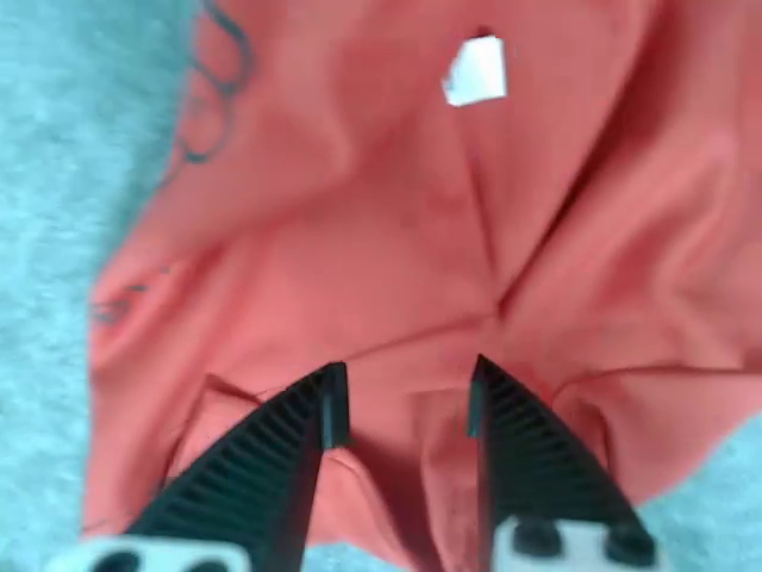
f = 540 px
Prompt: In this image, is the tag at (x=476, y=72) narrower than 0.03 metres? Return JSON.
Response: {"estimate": true}

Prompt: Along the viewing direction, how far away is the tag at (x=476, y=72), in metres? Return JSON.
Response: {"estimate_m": 0.142}

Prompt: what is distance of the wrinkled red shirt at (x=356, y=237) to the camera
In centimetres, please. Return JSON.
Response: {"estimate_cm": 16.0}

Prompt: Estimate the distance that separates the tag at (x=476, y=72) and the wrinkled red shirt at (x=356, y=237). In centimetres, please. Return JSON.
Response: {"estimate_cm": 5.6}

